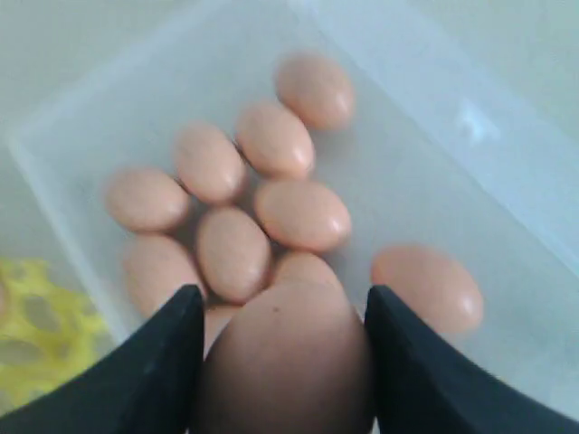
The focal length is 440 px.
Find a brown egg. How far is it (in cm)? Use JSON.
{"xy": [285, 362], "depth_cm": 9.8}
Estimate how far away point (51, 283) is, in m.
0.27
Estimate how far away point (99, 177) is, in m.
0.34
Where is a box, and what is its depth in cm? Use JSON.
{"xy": [434, 136], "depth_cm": 31.5}
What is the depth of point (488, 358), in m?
0.26
